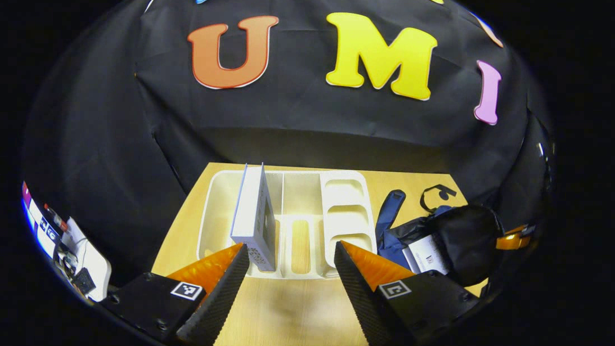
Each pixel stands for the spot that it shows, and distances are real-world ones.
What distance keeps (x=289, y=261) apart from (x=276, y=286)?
7.8cm

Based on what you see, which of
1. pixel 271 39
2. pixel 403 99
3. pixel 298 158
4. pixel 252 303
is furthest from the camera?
pixel 298 158

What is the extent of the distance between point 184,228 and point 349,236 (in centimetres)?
43.8

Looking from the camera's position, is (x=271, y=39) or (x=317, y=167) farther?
(x=317, y=167)

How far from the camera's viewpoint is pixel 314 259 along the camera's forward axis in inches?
15.07

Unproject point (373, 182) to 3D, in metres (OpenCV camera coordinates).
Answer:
(0.247, 0.038, 0.628)

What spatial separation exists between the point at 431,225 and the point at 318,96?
0.548m

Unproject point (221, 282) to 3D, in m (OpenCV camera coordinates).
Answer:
(-0.048, 0.073, 0.076)

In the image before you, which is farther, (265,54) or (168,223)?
(168,223)

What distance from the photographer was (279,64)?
0.415m

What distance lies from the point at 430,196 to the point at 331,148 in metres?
0.445

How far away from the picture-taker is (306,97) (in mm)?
493

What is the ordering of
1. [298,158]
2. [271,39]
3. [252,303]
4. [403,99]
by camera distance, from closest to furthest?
[252,303]
[271,39]
[403,99]
[298,158]

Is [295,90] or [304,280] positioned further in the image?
[295,90]

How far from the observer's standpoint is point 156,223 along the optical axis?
2.050ft

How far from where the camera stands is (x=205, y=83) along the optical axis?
428 millimetres

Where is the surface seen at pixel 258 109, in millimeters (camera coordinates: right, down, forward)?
(-153, -230, 517)

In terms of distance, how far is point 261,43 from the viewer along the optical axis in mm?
361

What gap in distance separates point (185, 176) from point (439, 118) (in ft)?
3.698

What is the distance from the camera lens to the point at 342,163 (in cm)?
67.2

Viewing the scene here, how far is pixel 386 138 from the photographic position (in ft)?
1.849

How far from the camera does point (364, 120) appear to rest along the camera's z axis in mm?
533

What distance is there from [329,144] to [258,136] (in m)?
0.248
